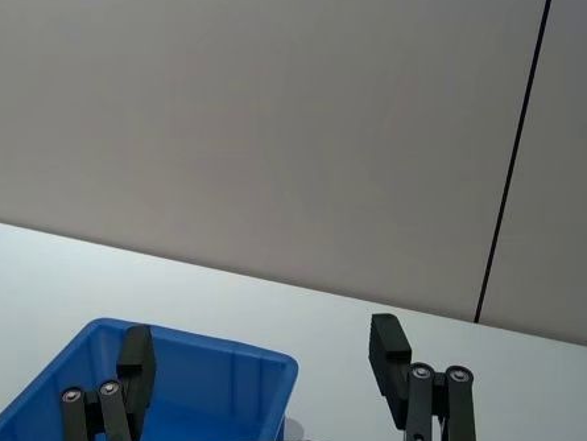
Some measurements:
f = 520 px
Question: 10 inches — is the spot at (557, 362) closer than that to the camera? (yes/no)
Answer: no

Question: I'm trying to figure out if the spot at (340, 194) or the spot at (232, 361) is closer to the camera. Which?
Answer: the spot at (232, 361)

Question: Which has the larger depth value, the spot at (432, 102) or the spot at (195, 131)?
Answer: the spot at (195, 131)

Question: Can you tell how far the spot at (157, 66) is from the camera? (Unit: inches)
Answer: about 23.0 inches

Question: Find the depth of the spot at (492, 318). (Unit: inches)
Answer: about 23.4 inches

